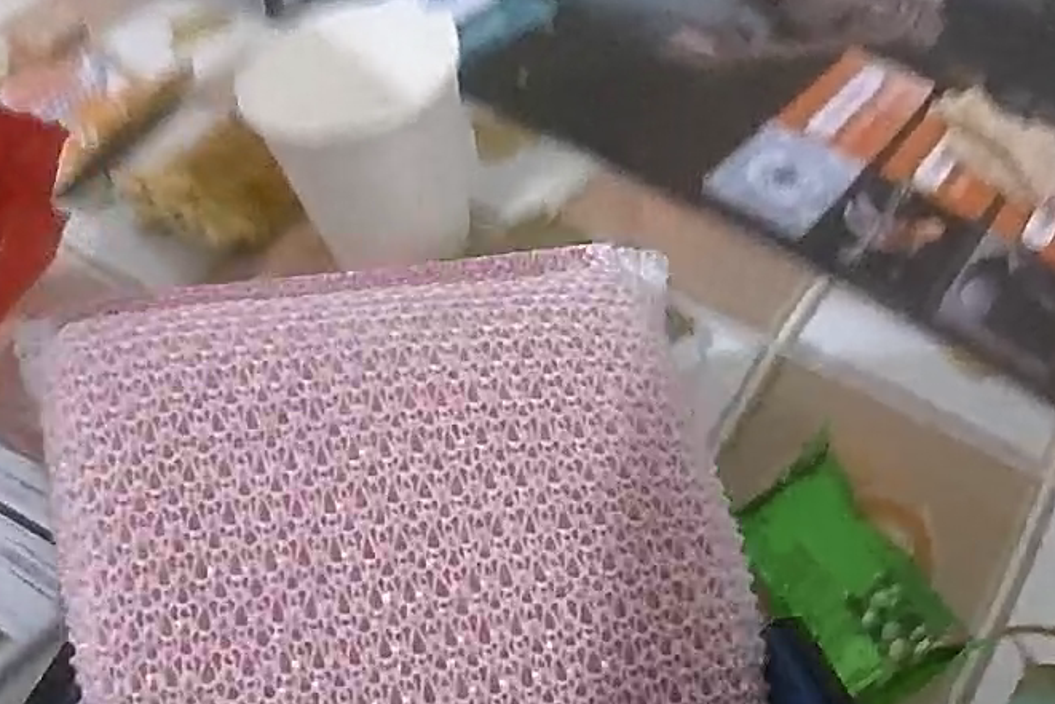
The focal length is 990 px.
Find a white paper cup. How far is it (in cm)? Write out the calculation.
Pixel: (355, 99)
Edges: (268, 145), (466, 118)
Span in pixels = √((466 − 268)² + (145 − 118)²) = 200 px
True span ≈ 6.2 cm
Depth = focal length × true span ÷ span in pixels = 990 × 6.2 ÷ 200 = 30.7 cm
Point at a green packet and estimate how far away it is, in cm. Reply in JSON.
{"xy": [878, 618], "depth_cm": 23.6}
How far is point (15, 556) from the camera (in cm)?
26.3
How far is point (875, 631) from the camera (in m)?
0.235
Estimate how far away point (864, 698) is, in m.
0.231
